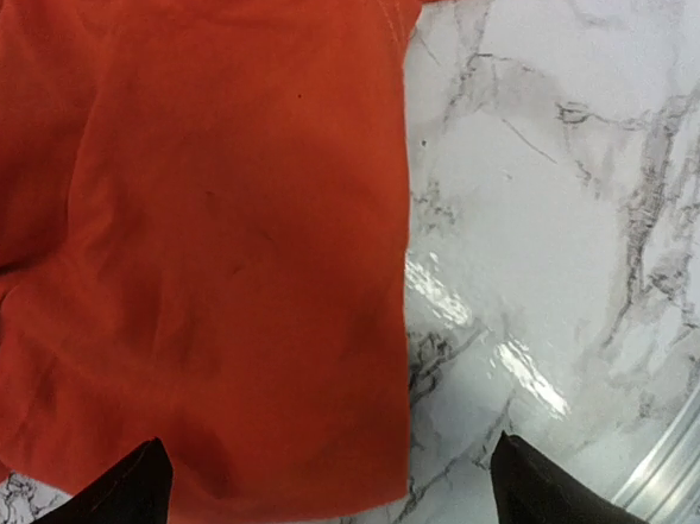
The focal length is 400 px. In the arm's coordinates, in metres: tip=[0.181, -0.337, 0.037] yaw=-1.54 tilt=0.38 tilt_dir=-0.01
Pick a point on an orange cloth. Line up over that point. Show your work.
Orange cloth: pixel (172, 178)
Where the gripper would land: (330, 436)
Gap right in the image ~ -0.040 m
Gap up in the image ~ 0.074 m
Image right, in the arm's axes = (cos(yaw), sin(yaw)) = (cos(-1.54), sin(-1.54)) = (0.031, -1.000)
Image up, in the arm's axes = (-sin(yaw), cos(yaw)) = (1.000, 0.031)
Move = gap right * image right + gap up * image up = -0.040 * (0.031, -1.000) + 0.074 * (1.000, 0.031) = (0.073, 0.042) m
Target = tip + move = (0.181, -0.337) + (0.073, 0.042) = (0.254, -0.295) m
Length of the move = sqrt(0.073**2 + 0.042**2) = 0.084 m
Already lined up (within 0.02 m)? 0.084 >= 0.02, so no
